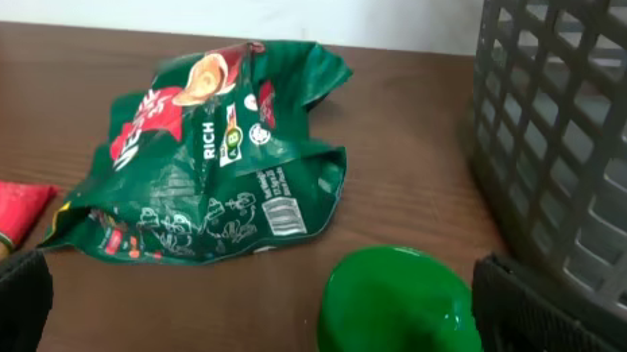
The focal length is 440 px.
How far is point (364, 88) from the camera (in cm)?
51.2
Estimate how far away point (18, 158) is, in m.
0.399
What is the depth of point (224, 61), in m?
0.326
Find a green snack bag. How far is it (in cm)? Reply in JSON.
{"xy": [211, 186], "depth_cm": 27.2}
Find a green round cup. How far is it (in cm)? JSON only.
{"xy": [397, 316], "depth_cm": 18.1}
